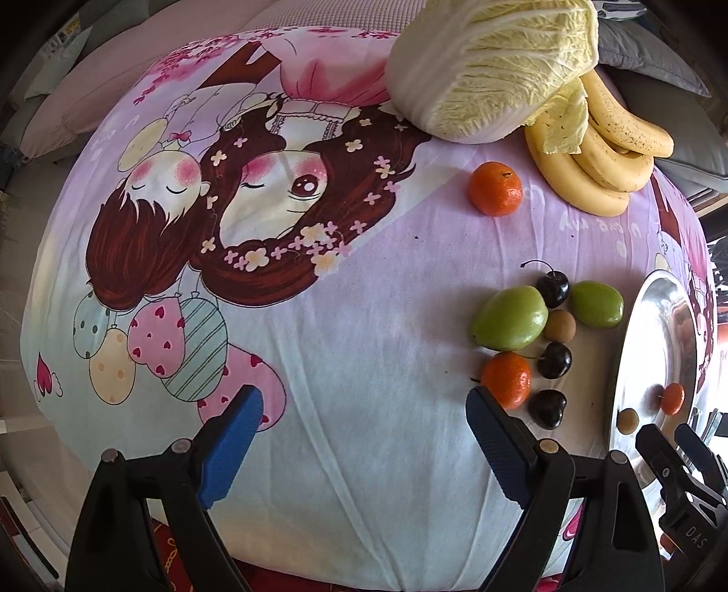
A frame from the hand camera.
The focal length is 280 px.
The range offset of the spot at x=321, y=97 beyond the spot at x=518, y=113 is 2.6 in.
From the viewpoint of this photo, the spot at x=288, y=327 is 6.5 in away.
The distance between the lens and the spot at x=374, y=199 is 6.9 in.
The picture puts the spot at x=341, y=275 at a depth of 6.7 in.
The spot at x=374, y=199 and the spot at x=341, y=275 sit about 2.3 in from each other.
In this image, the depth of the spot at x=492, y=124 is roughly 5.5 in.
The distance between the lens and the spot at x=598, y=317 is 6.3 in.
